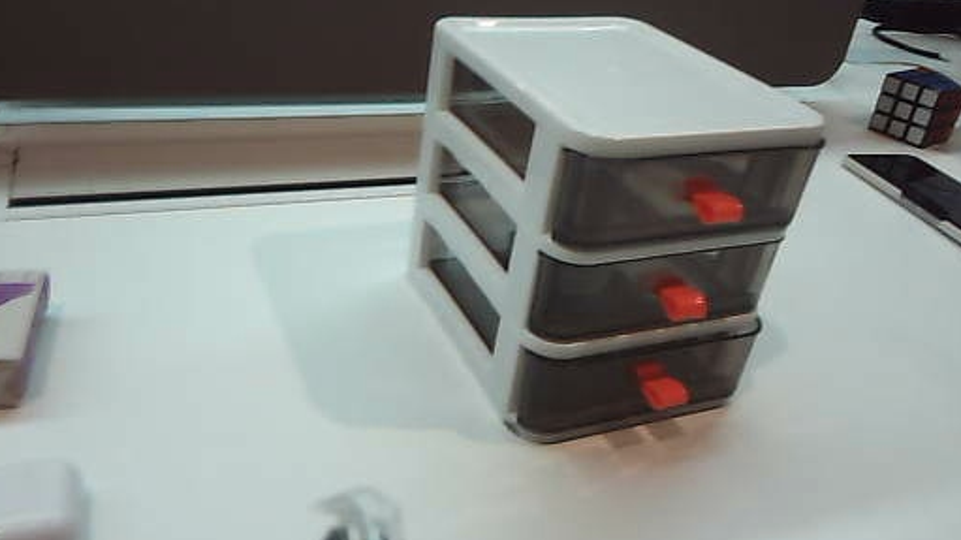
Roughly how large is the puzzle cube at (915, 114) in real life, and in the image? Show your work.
Actual span ≈ 6.9 cm
Edge pixels: (905, 142), (932, 71)
Span in the image = √((932 - 905)² + (142 - 71)²) = 76 px
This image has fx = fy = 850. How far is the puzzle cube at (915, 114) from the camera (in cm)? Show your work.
Depth = focal length × actual span / span in the image = 850 × 6.9 / 76 = 77.2 cm
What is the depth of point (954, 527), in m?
0.386
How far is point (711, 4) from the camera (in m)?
0.789
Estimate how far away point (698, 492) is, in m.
0.389
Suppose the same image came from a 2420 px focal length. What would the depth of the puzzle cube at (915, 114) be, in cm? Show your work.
Depth = focal length × actual span / span in the image = 2420 × 6.9 / 76 = 219.7 cm
